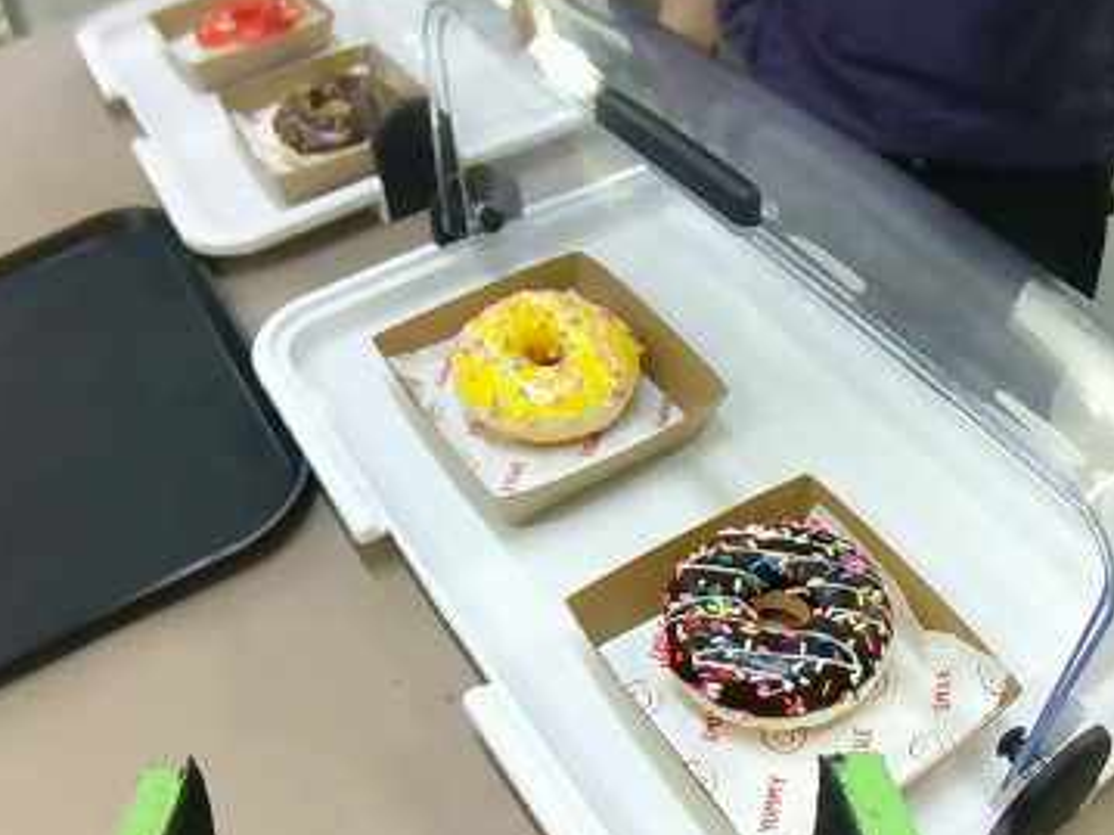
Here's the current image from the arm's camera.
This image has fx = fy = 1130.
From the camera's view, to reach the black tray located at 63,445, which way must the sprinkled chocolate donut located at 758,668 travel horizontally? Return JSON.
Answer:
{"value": "left"}
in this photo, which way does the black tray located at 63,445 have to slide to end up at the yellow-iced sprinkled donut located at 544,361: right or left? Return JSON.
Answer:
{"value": "right"}
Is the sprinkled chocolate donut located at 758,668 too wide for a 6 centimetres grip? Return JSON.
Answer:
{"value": true}
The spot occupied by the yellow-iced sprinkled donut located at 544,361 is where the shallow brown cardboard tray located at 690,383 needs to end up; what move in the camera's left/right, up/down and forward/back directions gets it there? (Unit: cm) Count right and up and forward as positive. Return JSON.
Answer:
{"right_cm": -7.1, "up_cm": 1.1, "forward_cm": 0.6}
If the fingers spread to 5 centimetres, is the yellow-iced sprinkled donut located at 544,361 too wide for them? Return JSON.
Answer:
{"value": true}
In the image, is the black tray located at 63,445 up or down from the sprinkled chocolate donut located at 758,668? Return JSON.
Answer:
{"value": "up"}
